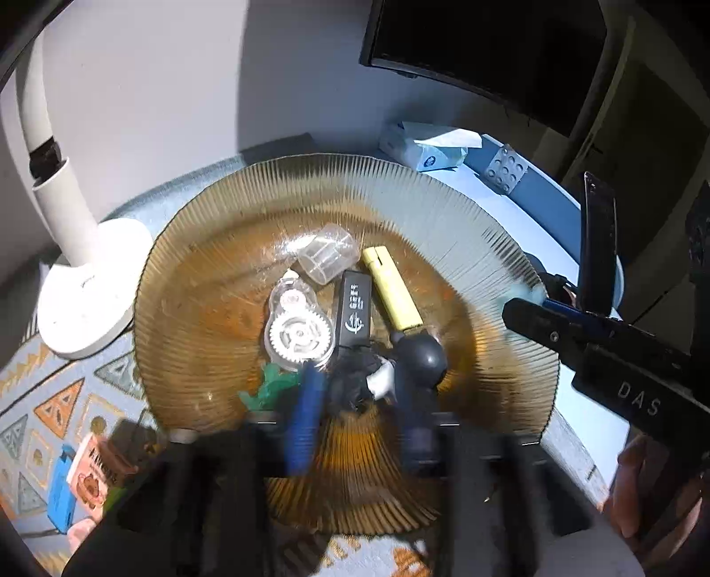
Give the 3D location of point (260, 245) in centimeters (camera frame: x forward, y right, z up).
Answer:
(21.2, -7.5, 4.2)

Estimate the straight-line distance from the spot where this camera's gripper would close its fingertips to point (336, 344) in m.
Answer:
0.05

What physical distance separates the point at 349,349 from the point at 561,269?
14.35 inches

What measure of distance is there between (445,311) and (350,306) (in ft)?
0.29

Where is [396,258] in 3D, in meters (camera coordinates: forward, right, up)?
(0.254, 0.042, 0.035)

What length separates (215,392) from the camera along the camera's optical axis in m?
0.13

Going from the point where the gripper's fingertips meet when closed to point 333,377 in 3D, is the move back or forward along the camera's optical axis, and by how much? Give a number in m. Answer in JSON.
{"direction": "forward", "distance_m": 0.029}

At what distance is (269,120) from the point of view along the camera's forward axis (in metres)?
0.27

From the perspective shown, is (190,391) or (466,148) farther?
(466,148)

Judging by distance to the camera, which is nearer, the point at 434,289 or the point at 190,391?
the point at 190,391

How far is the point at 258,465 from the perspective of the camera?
0.06m

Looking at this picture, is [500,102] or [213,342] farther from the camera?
[500,102]

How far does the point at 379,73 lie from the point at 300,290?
335 mm

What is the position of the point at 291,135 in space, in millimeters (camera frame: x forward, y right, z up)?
(308, -80, 212)

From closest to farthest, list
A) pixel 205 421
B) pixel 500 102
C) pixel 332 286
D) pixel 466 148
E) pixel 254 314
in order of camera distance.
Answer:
pixel 205 421
pixel 254 314
pixel 332 286
pixel 500 102
pixel 466 148

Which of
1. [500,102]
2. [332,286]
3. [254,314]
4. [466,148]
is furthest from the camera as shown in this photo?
[466,148]

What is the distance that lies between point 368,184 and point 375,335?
141 millimetres

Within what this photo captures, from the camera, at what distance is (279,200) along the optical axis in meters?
0.22

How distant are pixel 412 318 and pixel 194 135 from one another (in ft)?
0.98

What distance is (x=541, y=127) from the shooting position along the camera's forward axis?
68.3 cm

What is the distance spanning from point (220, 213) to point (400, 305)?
0.503 feet

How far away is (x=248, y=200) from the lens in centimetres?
19.7

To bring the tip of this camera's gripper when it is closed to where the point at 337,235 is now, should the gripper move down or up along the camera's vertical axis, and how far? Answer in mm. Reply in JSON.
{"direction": "up", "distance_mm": 81}

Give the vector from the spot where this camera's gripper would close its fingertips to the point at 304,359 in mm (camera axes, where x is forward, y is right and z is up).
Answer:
(38, -30, -5)

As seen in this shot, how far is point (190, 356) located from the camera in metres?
0.14

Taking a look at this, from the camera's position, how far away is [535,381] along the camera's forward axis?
0.14 metres

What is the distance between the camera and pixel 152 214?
232 mm
